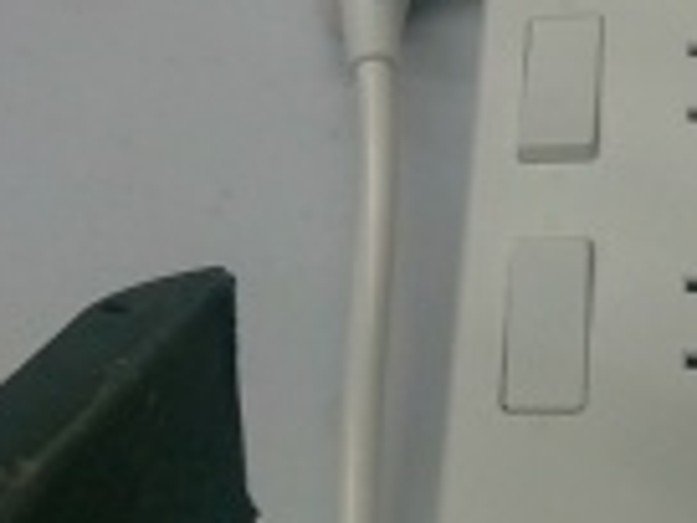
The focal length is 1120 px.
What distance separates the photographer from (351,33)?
8.56 inches

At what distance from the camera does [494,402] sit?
17.9 cm

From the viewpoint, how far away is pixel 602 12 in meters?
0.20

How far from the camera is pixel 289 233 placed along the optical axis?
0.23 meters

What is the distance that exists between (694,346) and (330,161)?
0.09 meters

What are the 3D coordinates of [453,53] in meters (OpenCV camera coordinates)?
(0.023, -0.044, 0.235)

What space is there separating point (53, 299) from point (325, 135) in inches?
2.58

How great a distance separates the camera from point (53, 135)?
0.26 m

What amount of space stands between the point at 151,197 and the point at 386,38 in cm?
6.5

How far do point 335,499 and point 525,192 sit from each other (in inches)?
2.62

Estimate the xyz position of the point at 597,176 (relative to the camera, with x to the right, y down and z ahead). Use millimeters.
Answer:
(43, -14, 186)

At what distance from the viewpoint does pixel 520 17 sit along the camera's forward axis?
0.20 m

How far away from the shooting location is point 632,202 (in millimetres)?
182

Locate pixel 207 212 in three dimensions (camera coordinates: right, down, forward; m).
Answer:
(-0.028, -0.010, 0.241)

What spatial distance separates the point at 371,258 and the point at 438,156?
38 mm

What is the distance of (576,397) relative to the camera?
6.82 inches

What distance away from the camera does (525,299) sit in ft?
0.60
